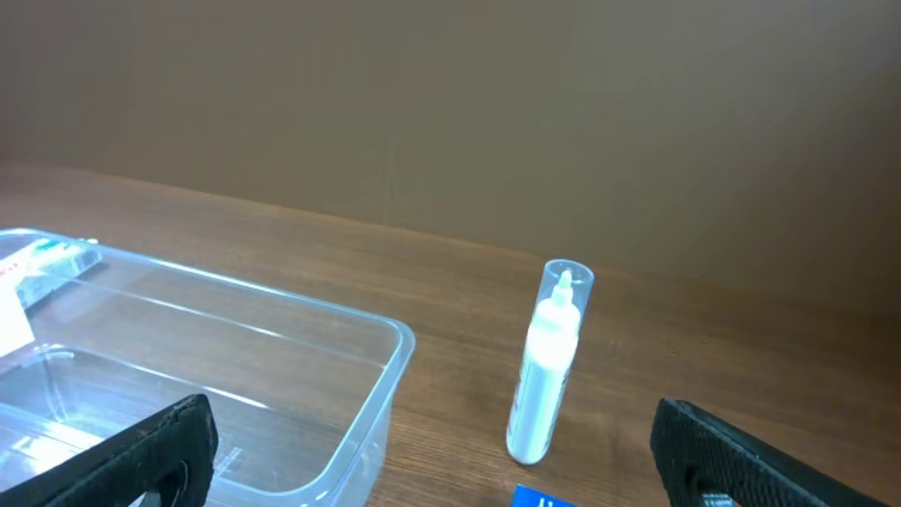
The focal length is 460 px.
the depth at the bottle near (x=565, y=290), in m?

~0.269 metres

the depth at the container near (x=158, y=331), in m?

~0.389 metres

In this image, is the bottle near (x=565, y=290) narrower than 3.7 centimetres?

yes

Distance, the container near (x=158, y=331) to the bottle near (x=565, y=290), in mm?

~342 millimetres

